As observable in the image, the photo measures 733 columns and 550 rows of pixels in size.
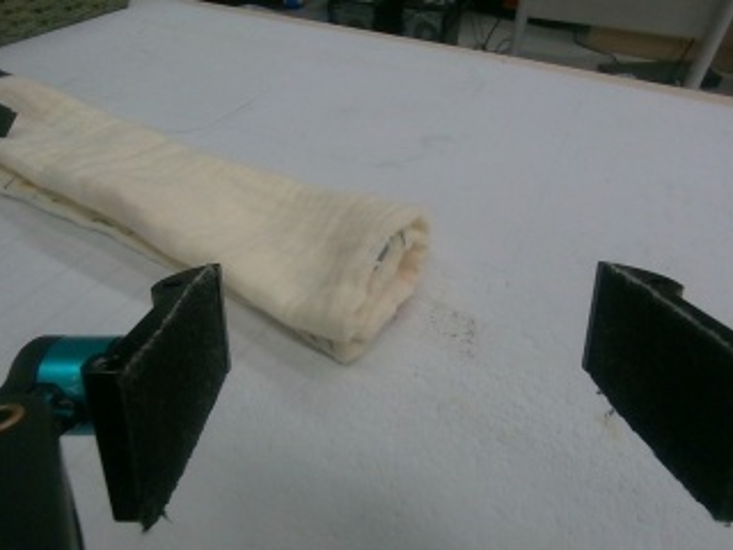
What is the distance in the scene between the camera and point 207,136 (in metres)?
0.308

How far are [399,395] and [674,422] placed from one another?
10.3 centimetres

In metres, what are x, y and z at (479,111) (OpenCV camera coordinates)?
(0.077, -0.111, 0.340)

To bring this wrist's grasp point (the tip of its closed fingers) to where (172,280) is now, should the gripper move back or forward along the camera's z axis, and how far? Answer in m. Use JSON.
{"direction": "back", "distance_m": 0.023}

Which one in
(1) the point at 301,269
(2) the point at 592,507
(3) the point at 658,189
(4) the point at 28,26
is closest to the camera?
(2) the point at 592,507

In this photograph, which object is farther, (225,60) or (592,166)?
(225,60)

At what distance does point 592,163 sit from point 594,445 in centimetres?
18.6

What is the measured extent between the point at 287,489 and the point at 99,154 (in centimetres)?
19.5

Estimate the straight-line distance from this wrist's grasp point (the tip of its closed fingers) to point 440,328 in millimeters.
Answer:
88

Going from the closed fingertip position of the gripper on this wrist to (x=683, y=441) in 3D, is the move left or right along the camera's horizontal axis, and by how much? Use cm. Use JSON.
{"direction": "right", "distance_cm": 4.3}

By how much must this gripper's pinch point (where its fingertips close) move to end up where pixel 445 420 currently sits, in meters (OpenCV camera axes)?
(0.020, 0.040, 0.055)

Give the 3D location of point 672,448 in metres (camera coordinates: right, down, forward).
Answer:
(0.049, 0.028, 0.080)

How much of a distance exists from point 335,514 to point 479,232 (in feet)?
0.483

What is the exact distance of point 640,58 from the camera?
216.9 cm

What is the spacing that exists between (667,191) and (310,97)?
233mm

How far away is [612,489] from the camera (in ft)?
0.498

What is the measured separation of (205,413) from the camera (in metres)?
0.089

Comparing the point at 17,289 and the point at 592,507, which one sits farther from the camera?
the point at 17,289

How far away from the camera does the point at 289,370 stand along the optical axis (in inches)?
7.10

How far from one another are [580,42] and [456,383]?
2.686 metres

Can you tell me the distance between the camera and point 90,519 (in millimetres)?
140

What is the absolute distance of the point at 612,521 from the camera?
14.5 centimetres

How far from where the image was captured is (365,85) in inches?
14.45

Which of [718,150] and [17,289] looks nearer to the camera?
[17,289]

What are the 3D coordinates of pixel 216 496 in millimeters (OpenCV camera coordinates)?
(-45, 66, 146)

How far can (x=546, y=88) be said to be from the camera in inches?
14.54

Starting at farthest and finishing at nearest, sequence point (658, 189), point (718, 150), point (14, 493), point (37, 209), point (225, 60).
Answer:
point (225, 60)
point (718, 150)
point (658, 189)
point (37, 209)
point (14, 493)
